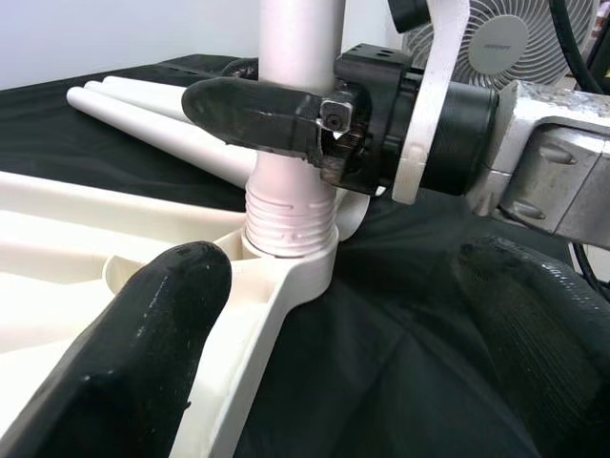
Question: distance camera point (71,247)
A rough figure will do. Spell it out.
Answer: twenty-one centimetres

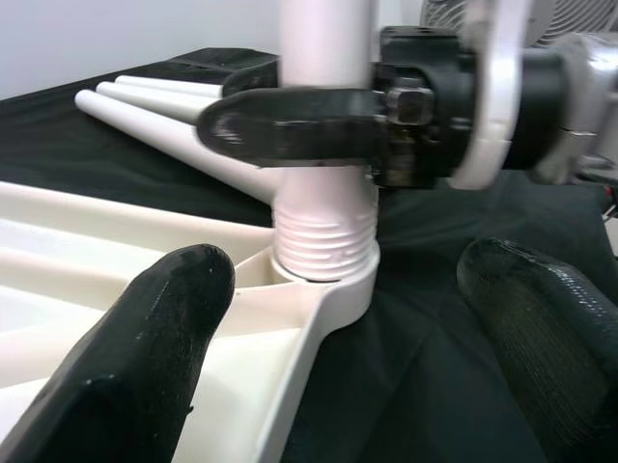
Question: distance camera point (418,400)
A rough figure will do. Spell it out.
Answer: fifteen centimetres

